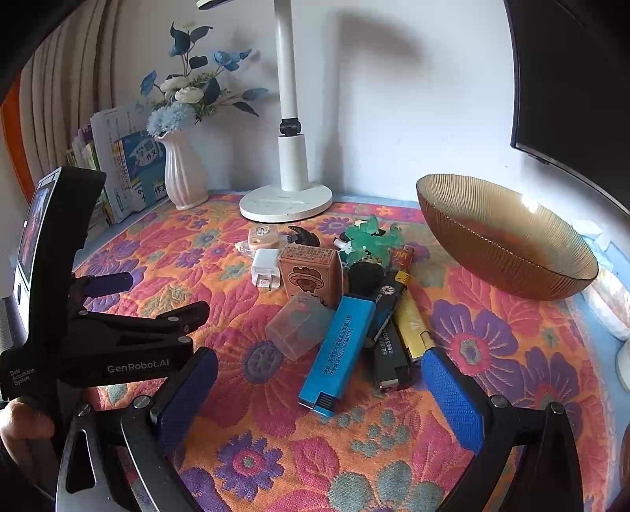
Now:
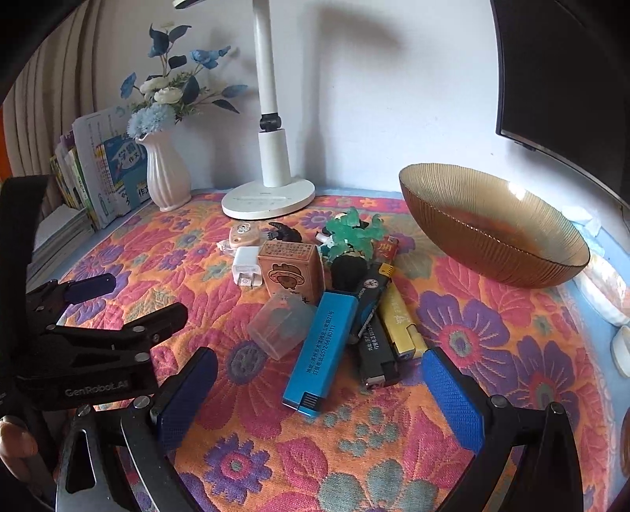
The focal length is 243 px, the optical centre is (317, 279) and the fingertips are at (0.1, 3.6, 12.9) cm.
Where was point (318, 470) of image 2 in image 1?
[329, 469]
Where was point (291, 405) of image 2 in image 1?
[306, 404]
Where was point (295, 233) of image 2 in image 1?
[313, 238]
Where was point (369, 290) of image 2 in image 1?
[386, 297]
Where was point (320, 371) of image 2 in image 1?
[336, 372]
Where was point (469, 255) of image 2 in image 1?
[482, 266]
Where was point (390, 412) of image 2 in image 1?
[402, 415]
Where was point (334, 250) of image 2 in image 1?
[351, 256]
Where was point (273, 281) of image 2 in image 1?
[292, 283]
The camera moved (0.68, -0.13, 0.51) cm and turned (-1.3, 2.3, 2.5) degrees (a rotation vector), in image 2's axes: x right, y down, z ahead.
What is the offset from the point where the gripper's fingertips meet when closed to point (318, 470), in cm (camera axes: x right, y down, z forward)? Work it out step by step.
In image 1: (329, 469)
Lens distortion: too large to triangulate
Depth by eye ≈ 10.4 cm
Right of the camera ≈ 0.0 cm
Down from the camera ≈ 10.6 cm
From the fingertips = (right, down, depth) − fingertips = (0.0, 10.6, 10.4) − (0.1, 3.6, 12.9) = (-0.1, 7.0, -2.5) cm
Would the fingertips close on that exact spot? no
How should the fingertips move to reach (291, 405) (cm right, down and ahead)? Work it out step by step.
In image 1: (306, 404)
Lens distortion: too large to triangulate
Depth by eye ≈ 12.7 cm
Right of the camera ≈ -1.5 cm
Down from the camera ≈ 7.3 cm
From the fingertips = (right, down, depth) − fingertips = (-1.5, 7.3, 12.7) − (0.1, 3.6, 12.9) = (-1.6, 3.7, -0.2) cm
Would the fingertips close on that exact spot? no
